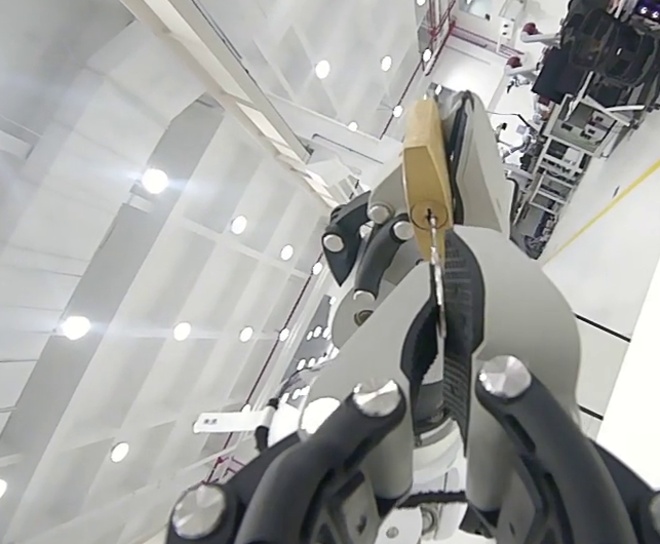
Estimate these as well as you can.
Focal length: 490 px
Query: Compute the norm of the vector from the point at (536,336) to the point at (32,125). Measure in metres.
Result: Approx. 4.670 m
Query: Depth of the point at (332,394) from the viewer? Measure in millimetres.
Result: Approx. 107 mm
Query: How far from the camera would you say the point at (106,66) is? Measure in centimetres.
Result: Approx. 418.8 cm
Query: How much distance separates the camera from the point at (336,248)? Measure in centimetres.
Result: Approx. 25.2 cm
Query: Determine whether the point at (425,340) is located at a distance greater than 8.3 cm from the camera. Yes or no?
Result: Yes
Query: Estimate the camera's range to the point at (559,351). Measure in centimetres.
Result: Approx. 10.1 cm
